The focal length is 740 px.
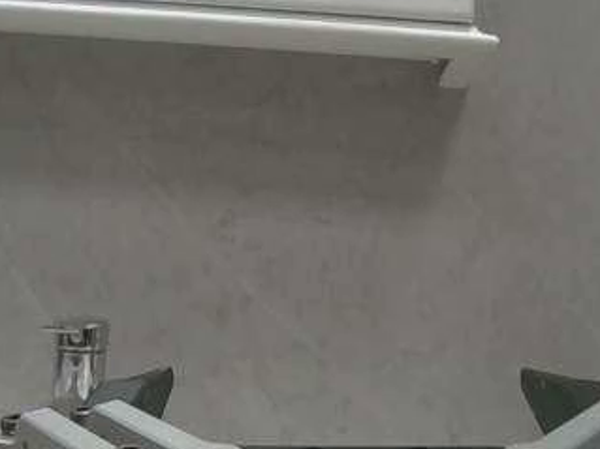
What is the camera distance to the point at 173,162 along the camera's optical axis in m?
0.699

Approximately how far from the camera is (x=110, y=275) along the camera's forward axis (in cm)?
69.4

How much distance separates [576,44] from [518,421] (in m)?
0.360

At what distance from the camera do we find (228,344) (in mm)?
685

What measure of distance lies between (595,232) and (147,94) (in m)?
0.443

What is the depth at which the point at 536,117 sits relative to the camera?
0.687m

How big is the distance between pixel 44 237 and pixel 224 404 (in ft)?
0.765

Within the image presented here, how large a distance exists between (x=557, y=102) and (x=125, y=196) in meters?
0.420

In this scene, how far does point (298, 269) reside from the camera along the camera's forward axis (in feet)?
2.253

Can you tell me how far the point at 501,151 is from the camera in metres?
0.686

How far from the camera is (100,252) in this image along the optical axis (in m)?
0.696

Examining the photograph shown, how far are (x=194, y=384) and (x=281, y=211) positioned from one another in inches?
7.09

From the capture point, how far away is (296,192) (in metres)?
0.692

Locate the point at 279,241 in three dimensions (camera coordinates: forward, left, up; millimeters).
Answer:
(689, 20, -16)

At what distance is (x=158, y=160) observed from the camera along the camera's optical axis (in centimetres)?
70.0

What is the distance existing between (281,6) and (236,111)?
0.133 metres

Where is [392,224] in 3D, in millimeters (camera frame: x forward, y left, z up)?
(686, -86, 0)

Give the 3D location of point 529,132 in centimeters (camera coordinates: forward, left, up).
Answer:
(68.6, -21.6, 8.7)
